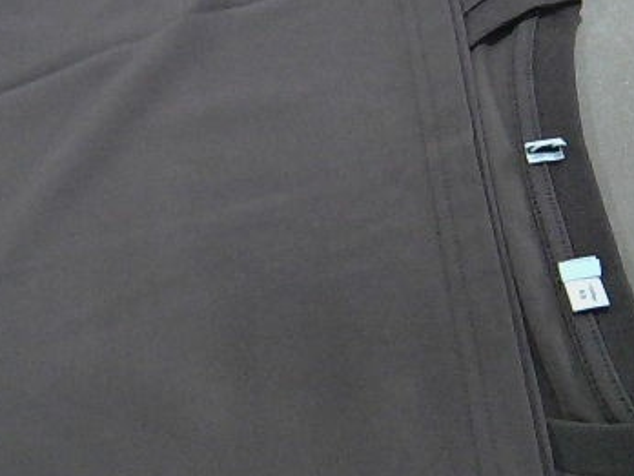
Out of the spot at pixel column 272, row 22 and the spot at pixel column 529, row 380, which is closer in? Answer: spot at pixel column 529, row 380
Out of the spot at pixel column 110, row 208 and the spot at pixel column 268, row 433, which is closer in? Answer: spot at pixel column 268, row 433
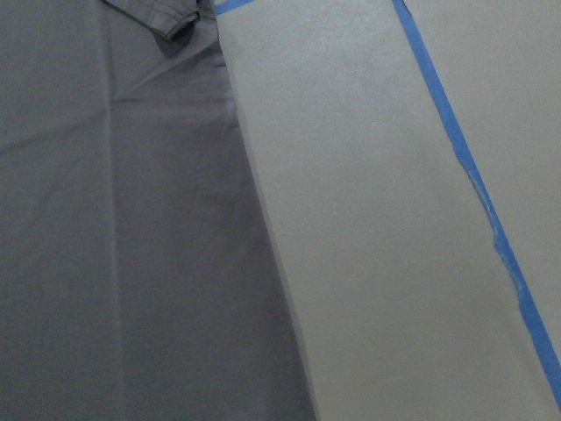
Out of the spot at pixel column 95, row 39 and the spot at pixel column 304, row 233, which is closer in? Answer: spot at pixel column 304, row 233
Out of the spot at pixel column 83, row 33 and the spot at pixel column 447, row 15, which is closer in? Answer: spot at pixel column 447, row 15
